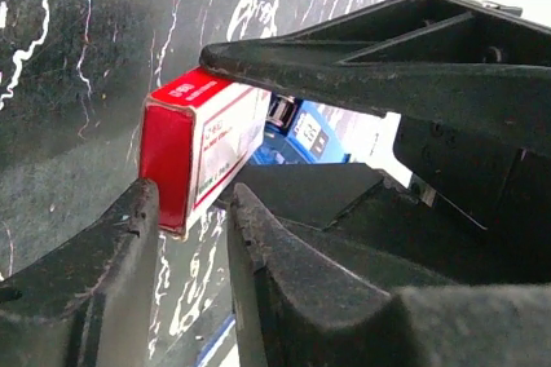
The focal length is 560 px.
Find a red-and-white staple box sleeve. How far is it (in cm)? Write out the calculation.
Position in the image: (203, 123)
Edges: (166, 232), (218, 77)
Span in the image = √((218 − 166)² + (232 − 77)²) = 163 px
Physical span ≈ 4.4 cm
Distance = focal length × physical span ÷ span in the image = 560 × 4.4 ÷ 163 = 15.1 cm
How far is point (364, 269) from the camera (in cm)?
15.8
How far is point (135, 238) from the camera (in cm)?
10.2
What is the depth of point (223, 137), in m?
0.156
